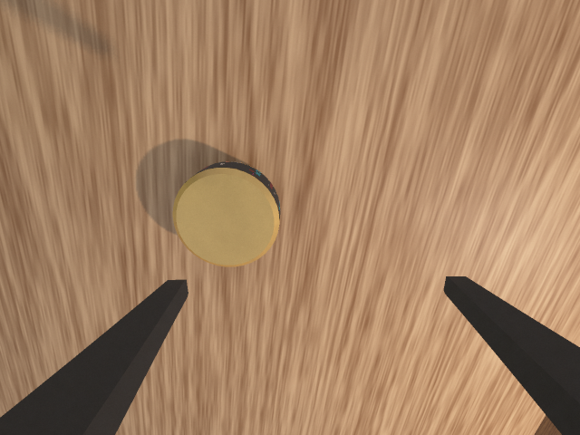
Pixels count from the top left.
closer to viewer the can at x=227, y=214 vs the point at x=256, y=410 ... the can at x=227, y=214
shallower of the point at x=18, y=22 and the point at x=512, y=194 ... the point at x=18, y=22
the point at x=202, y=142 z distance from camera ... 0.24 metres
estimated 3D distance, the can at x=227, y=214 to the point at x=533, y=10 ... 0.27 metres
